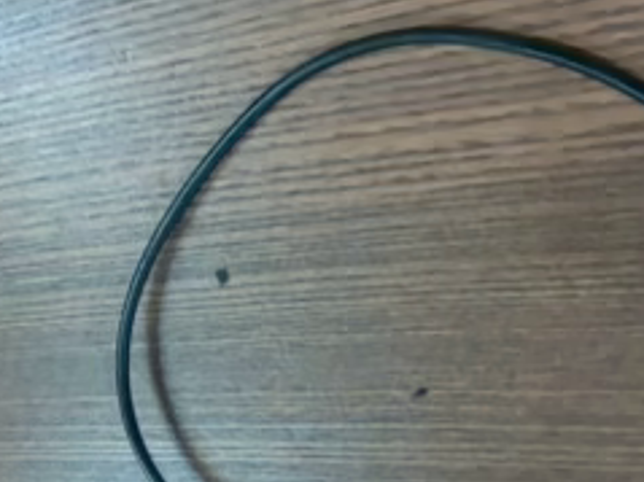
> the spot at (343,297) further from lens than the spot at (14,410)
no
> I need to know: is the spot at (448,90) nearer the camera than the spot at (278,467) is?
yes
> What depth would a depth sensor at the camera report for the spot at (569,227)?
7.6 inches
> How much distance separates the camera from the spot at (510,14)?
7.3 inches
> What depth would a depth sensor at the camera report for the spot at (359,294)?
8.1 inches
